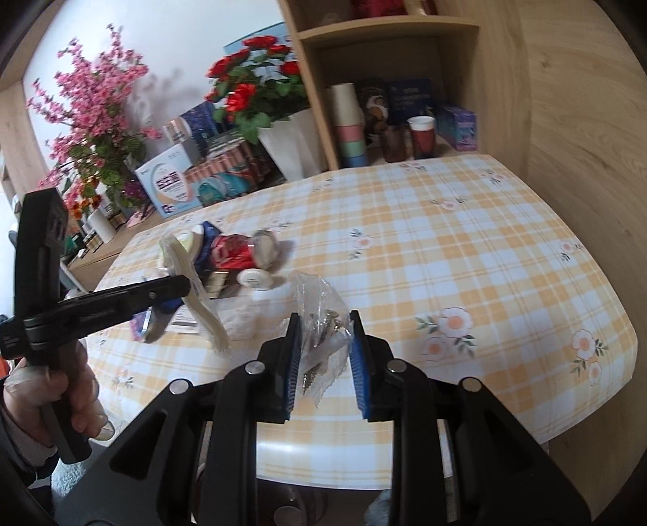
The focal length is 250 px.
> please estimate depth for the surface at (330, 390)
21.6 cm
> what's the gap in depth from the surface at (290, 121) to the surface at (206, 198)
16.5 cm
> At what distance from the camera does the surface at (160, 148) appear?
92.1 cm
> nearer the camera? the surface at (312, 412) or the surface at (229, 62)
the surface at (312, 412)
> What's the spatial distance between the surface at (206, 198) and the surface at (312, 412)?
67.3 cm
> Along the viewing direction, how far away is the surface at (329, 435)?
18.2 cm
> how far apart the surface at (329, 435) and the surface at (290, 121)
59.1 cm
